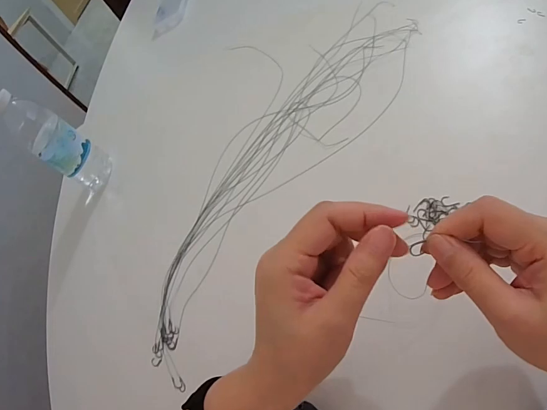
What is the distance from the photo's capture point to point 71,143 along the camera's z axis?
0.46 m

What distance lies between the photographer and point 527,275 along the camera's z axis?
0.519 feet

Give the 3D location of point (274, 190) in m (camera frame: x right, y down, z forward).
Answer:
(0.001, -0.015, 0.391)

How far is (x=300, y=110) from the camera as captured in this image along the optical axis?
0.42 metres

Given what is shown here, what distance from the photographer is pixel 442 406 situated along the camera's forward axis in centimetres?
24.9

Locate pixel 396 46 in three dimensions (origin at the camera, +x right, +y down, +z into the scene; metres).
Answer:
(0.132, -0.183, 0.396)

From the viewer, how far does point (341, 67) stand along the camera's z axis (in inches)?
16.51

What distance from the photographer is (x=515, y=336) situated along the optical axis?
15.4 centimetres

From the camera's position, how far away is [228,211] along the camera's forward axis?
1.341 feet

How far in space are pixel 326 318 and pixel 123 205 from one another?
38.3cm

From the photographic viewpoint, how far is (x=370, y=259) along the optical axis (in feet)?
0.64

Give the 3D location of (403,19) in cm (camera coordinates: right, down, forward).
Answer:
(14.3, -22.6, 40.5)

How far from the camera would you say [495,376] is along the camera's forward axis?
0.789ft
